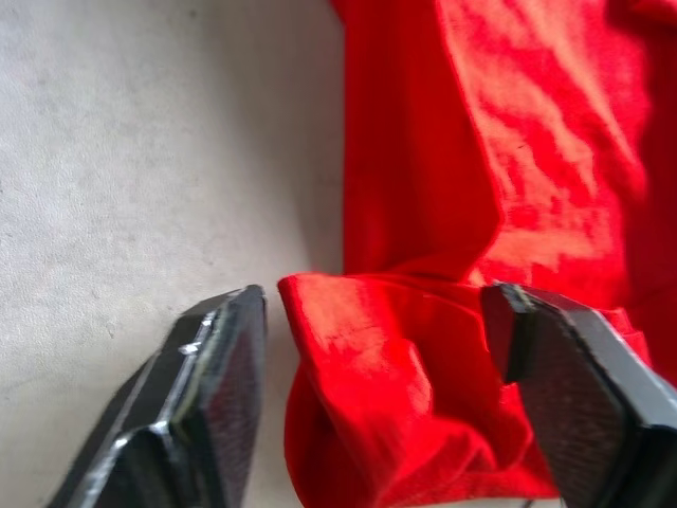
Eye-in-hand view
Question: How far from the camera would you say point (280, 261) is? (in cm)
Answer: 12.6

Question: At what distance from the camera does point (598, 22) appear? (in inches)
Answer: 5.8

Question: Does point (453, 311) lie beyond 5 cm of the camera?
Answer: yes

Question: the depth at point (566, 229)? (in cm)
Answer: 14.9

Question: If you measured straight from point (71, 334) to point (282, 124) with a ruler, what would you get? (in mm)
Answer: 85

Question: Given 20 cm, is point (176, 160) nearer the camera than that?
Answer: yes

